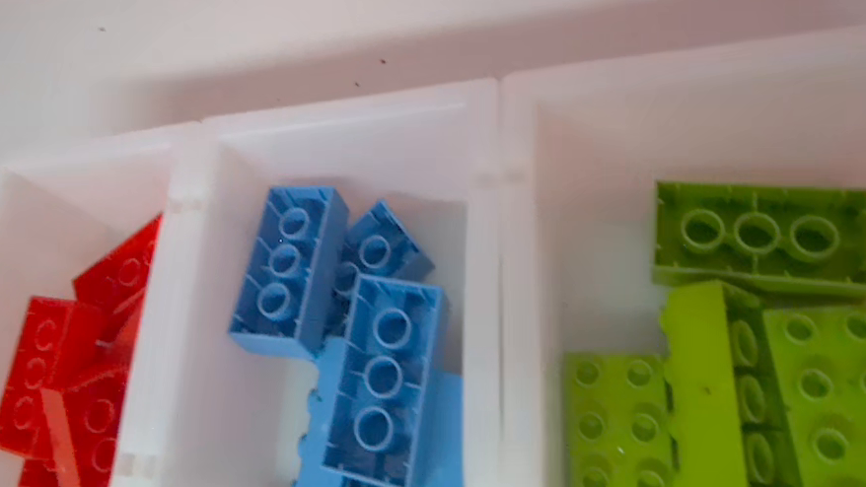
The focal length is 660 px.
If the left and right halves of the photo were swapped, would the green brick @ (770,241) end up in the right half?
no
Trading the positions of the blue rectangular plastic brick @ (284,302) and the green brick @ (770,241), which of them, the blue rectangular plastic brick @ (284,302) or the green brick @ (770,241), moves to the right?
the blue rectangular plastic brick
